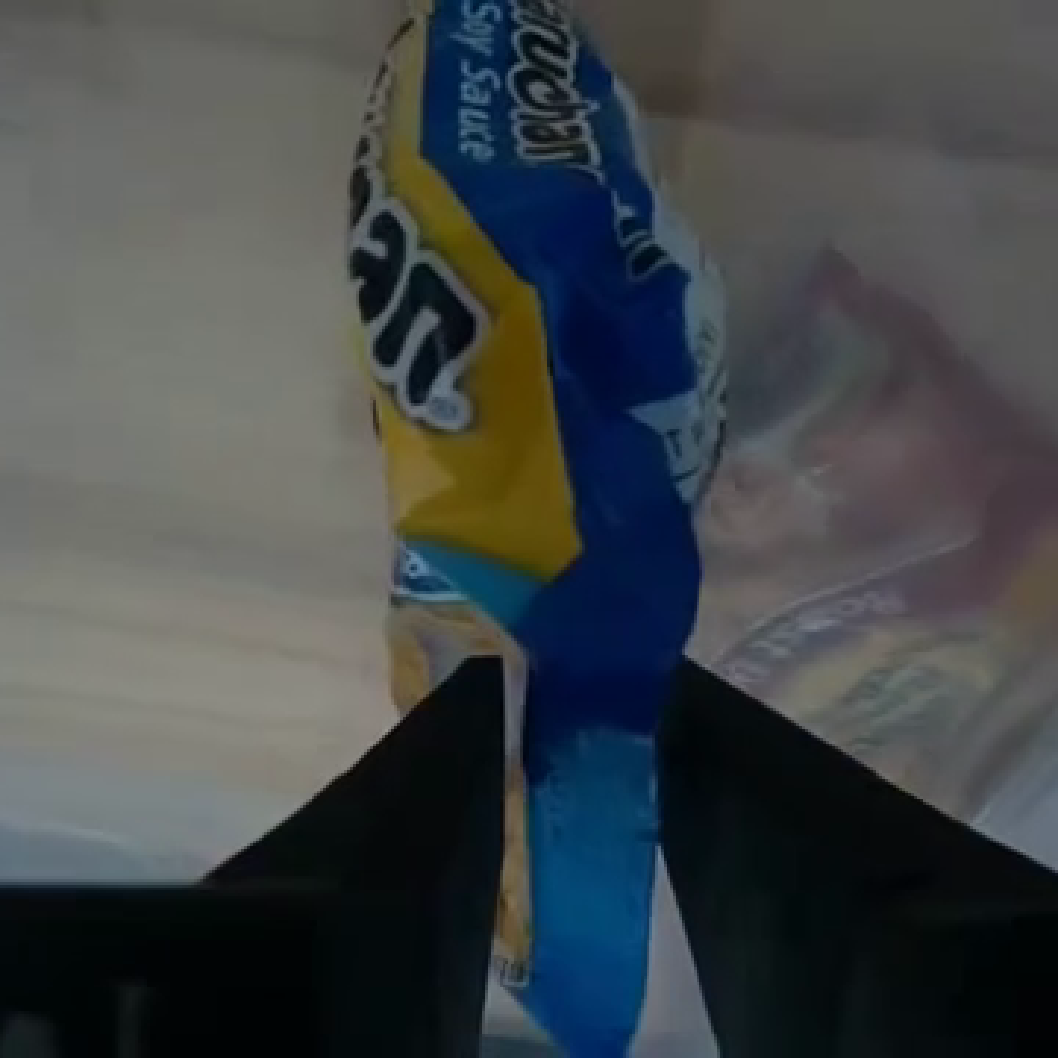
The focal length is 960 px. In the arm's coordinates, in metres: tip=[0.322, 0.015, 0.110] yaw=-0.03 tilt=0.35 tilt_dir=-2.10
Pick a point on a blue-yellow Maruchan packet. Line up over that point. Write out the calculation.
Blue-yellow Maruchan packet: at (536, 280)
Going straight down, the gripper lands at: (594, 705)
Error right in the picture ≈ -0.010 m
Error up in the picture ≈ 0.043 m
Picture right, in the arm's axes = (cos(yaw), sin(yaw)) = (cos(-0.03), sin(-0.03)) = (1.000, -0.030)
Picture up, in the arm's axes = (-sin(yaw), cos(yaw)) = (0.030, 1.000)
Move = error right × picture right + error up × picture up = -0.010 × (1.000, -0.030) + 0.043 × (0.030, 1.000) = (-0.009, 0.043) m
Target = tip + move = (0.322, 0.015) + (-0.009, 0.043) = (0.313, 0.058) m
Length of the move = √((-0.009)² + 0.043²) = 0.044 m
Lined up before the move (within 0.02 m)? 0.044 ≥ 0.02, so no
